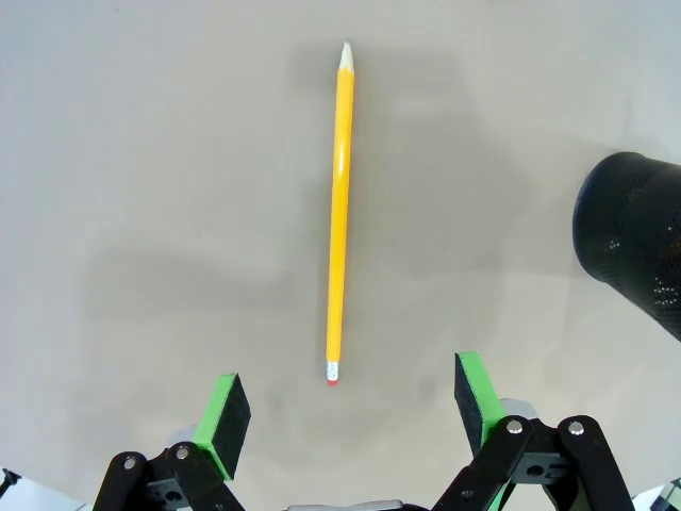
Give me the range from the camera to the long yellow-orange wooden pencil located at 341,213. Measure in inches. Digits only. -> 7.3
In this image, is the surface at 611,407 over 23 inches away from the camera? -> no
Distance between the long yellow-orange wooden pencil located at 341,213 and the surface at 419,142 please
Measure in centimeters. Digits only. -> 5.2
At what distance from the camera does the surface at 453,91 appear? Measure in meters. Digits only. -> 0.169
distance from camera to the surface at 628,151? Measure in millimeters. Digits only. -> 174
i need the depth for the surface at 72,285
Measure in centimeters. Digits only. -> 20.6
